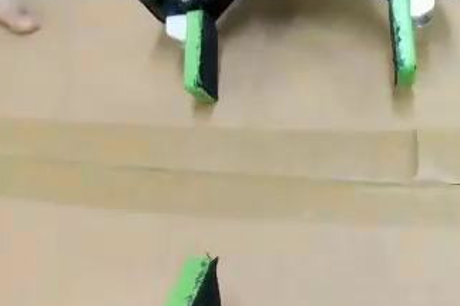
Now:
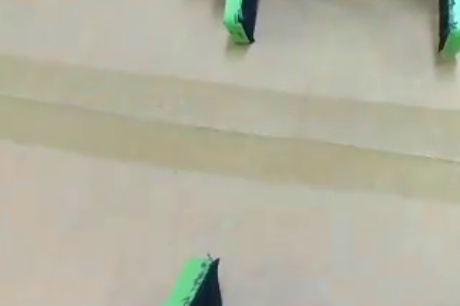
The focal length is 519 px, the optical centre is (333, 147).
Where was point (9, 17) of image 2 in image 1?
out of view
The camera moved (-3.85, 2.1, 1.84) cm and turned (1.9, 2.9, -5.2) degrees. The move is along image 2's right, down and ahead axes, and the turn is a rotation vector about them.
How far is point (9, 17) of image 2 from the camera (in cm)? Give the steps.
In image 1: out of view, so can't triangulate
Estimated depth: about 21.4 cm
